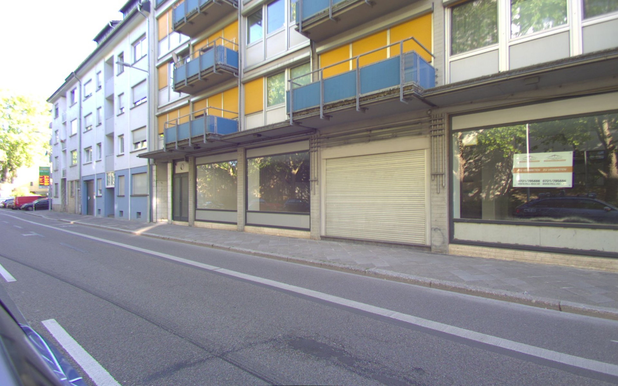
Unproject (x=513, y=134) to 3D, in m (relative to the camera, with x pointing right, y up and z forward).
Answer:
(5.41, 1.44, 8.31)

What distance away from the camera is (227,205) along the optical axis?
56.6 feet

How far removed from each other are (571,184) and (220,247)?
895cm

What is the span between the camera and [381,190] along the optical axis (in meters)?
9.07

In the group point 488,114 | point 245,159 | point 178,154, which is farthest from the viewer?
point 178,154

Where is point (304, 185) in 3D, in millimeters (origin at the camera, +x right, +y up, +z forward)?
(6, 429, 21913)

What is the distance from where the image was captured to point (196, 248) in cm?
1040

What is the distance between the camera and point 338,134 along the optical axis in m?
9.87

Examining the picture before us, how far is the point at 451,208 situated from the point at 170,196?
46.8ft

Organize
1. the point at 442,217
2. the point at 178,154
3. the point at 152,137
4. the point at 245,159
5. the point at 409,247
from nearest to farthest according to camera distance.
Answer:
the point at 442,217 < the point at 409,247 < the point at 245,159 < the point at 178,154 < the point at 152,137

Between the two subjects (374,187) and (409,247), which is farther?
(374,187)

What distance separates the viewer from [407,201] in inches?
336

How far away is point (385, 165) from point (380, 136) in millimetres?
808

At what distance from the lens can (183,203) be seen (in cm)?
1631

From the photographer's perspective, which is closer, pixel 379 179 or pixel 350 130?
pixel 379 179

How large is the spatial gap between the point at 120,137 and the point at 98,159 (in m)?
5.27

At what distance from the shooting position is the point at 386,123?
8946 mm

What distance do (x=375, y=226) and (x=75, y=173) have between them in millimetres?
31624

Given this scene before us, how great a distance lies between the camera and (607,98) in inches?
235

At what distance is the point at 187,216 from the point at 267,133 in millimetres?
7525

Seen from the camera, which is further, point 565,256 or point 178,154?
point 178,154

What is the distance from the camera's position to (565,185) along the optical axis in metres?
6.41

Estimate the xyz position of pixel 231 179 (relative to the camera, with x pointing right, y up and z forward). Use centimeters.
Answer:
(-393, 65, 1743)
